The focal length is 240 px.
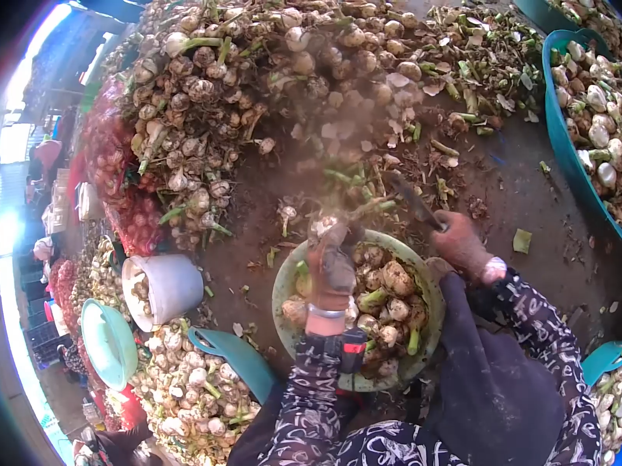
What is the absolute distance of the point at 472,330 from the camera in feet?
0.618

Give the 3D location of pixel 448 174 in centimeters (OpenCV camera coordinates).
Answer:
(29.5, -13.3, 45.2)

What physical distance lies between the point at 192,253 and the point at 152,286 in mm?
211

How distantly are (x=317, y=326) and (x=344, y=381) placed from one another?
0.787 ft

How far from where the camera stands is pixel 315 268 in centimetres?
31.8

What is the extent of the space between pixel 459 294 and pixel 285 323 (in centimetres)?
39.0

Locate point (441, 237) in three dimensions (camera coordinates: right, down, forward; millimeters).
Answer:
(186, 4, 308)

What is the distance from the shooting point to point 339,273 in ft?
1.088

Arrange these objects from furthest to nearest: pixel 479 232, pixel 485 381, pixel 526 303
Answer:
pixel 479 232 > pixel 526 303 > pixel 485 381

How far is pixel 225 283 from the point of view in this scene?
2.410 feet

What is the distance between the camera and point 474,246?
288 mm

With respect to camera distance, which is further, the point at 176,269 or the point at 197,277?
the point at 197,277

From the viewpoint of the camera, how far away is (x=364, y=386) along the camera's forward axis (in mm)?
439

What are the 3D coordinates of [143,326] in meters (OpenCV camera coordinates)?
(-0.564, 0.294, 0.606)

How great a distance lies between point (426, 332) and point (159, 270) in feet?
2.360

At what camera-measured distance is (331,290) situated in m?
0.325

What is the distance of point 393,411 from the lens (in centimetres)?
52.2

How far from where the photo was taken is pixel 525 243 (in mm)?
373

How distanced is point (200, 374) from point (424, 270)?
0.557 metres

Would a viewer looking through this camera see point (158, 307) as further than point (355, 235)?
Yes

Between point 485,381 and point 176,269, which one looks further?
point 176,269

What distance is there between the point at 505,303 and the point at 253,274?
62.5cm

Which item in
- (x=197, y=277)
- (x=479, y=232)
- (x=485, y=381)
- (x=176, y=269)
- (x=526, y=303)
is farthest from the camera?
(x=197, y=277)
